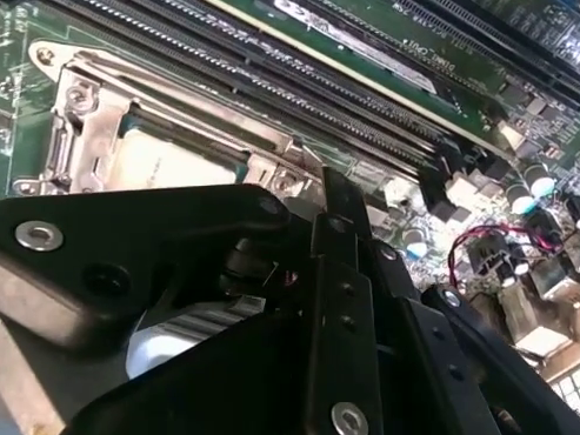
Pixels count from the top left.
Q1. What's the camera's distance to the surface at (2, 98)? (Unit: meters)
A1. It's about 0.152 m away.

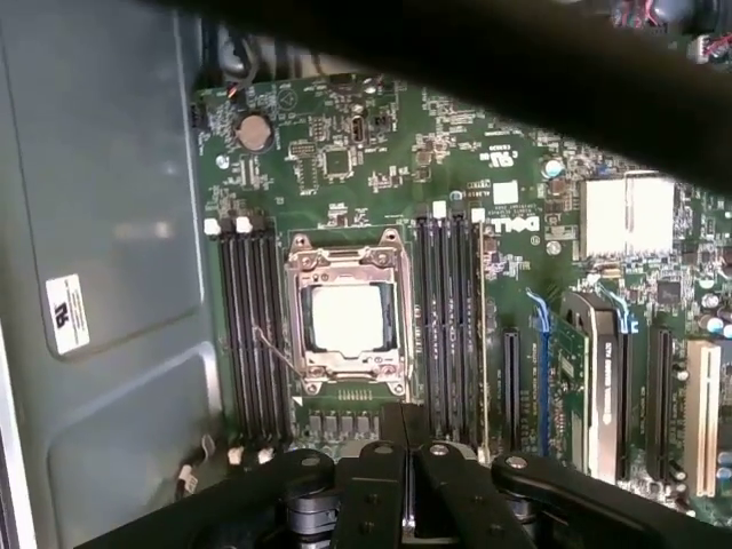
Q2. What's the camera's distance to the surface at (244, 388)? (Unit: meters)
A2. It's about 0.295 m away.

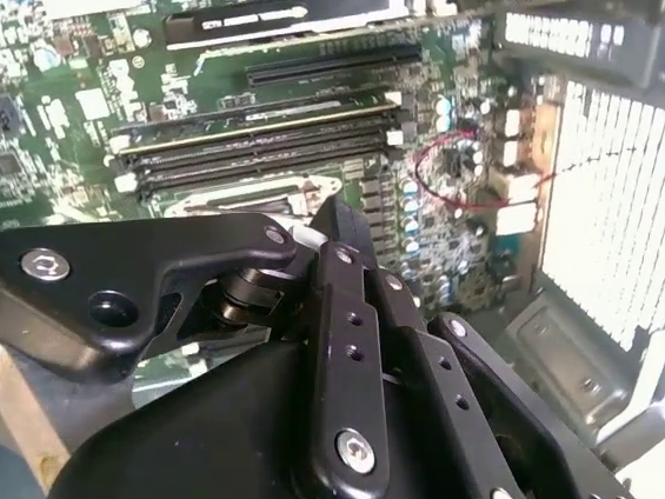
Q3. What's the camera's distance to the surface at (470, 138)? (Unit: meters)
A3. It's about 0.270 m away.

